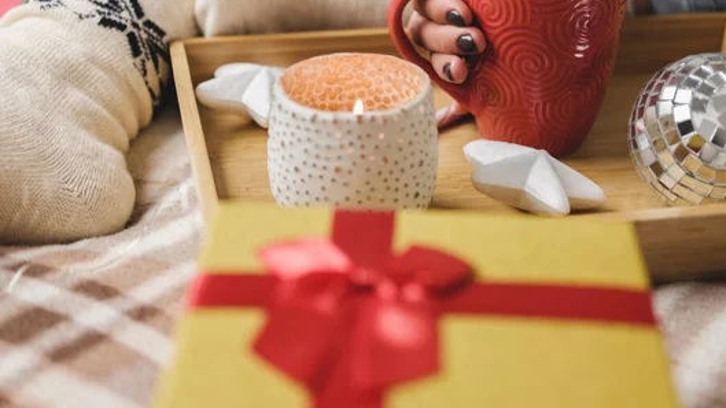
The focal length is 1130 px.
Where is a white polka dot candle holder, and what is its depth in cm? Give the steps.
Pixel: (353, 133)
Opposite edges: (269, 131), (437, 136)
Span in the image = √((437 - 269)² + (136 - 131)²) = 168 px
Real span ≈ 7.9 cm
Distance = focal length × real span / span in the image = 1130 × 7.9 / 168 = 53.1 cm
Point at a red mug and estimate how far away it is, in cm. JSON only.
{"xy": [534, 29], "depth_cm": 58.9}
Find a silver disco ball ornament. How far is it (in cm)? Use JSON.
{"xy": [712, 131], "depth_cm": 56.3}
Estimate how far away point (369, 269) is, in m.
0.448
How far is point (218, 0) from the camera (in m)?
0.732
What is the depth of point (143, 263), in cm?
58.9
